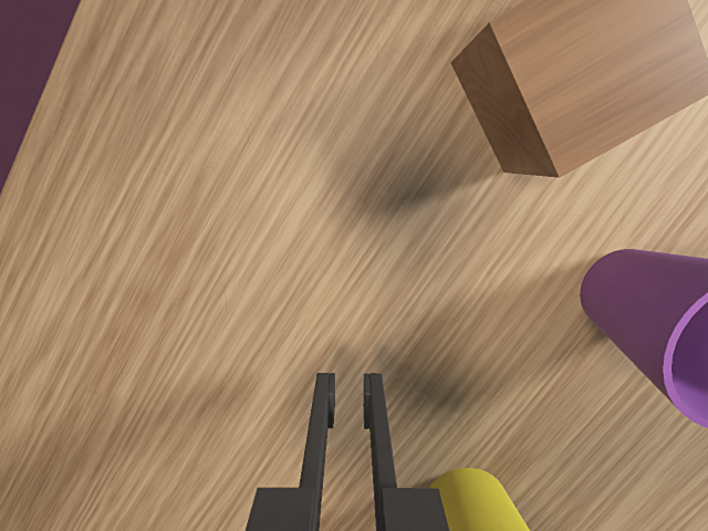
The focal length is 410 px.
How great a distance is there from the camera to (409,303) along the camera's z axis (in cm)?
22.9

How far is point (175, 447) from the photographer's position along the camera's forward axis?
25.4cm

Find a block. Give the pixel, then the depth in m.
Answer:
(580, 77), 0.143 m

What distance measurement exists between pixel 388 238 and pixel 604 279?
0.11m

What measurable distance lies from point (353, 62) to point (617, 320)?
0.17 meters

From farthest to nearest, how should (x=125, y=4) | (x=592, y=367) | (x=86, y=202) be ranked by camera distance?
(x=592, y=367)
(x=86, y=202)
(x=125, y=4)

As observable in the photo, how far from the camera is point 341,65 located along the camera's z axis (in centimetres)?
19.8

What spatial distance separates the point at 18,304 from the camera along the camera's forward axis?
0.759 feet

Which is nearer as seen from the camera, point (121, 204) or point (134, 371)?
point (121, 204)

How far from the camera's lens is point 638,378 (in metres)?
0.24

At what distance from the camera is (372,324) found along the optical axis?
0.23 m

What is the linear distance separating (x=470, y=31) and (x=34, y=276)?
10.35 inches

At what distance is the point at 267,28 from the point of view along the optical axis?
0.639 feet

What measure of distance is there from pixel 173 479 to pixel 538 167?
27.6 cm

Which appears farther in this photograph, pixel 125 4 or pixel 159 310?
pixel 159 310

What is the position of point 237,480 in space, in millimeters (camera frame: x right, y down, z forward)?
(-74, 137, 260)

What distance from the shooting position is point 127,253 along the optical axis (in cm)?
22.3

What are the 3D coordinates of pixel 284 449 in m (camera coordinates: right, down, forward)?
(-0.043, 0.115, 0.254)

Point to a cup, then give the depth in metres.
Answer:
(654,320), 0.160 metres
